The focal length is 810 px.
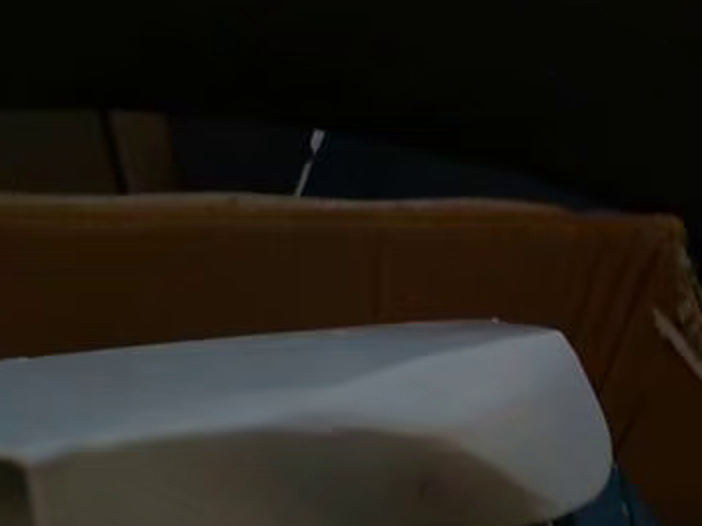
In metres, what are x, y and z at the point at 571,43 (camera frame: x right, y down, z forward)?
(0.101, -0.101, 0.369)

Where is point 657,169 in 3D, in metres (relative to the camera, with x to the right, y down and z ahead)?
(0.145, -0.045, 0.374)

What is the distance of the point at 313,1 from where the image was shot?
385 mm

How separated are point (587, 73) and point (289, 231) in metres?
0.155

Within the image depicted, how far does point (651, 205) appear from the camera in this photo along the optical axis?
378 mm

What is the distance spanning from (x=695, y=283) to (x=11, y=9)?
336 millimetres

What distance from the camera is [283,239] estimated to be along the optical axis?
0.368 meters

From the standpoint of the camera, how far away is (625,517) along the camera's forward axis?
0.232 ft

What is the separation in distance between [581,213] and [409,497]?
0.329 metres

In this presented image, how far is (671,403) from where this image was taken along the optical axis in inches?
13.87

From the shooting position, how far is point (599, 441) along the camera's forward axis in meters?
0.072

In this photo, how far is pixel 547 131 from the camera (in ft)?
1.253

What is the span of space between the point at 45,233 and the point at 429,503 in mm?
332

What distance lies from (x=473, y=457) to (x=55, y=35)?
39.5 centimetres

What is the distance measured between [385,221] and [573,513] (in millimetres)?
299

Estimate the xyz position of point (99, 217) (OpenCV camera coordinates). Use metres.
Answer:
(-0.105, -0.019, 0.362)

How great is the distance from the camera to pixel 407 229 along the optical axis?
1.203ft

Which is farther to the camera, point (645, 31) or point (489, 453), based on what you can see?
point (645, 31)

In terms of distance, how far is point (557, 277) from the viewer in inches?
15.18
